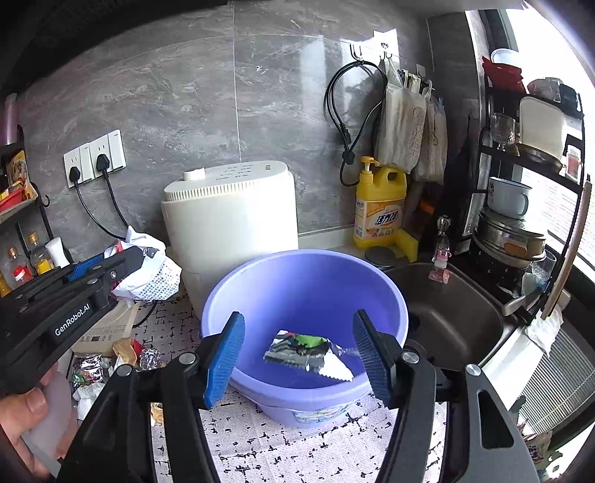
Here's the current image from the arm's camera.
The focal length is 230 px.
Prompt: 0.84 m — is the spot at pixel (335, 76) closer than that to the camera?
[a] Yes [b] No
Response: [a] Yes

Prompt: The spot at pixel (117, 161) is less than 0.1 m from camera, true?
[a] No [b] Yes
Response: [a] No

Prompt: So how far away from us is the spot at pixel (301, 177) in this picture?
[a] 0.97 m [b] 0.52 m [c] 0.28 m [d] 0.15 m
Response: [b] 0.52 m

